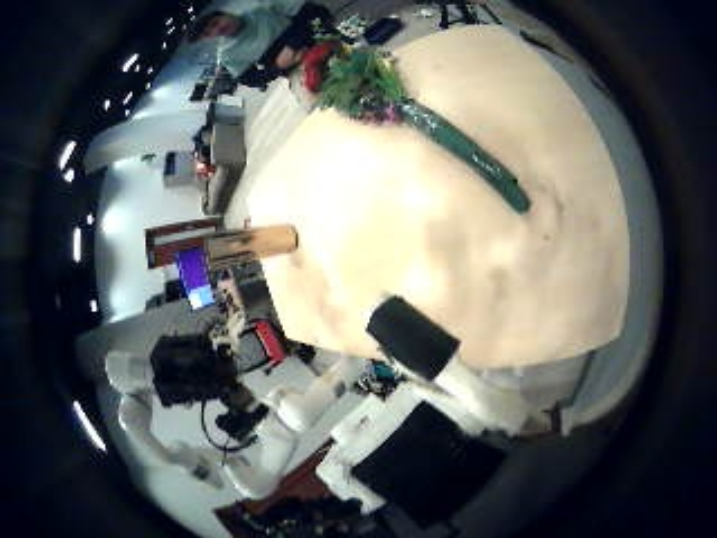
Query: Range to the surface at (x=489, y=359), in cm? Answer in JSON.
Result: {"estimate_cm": 26.6}
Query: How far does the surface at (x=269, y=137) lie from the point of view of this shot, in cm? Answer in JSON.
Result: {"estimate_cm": 164.3}
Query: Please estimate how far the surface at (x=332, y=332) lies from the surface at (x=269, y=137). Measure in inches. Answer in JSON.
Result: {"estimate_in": 90.9}
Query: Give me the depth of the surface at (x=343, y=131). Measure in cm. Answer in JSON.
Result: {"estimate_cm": 35.9}
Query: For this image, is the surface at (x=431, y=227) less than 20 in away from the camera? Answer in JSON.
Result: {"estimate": true}
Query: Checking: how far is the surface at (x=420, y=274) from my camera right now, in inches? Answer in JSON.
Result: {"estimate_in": 13.1}
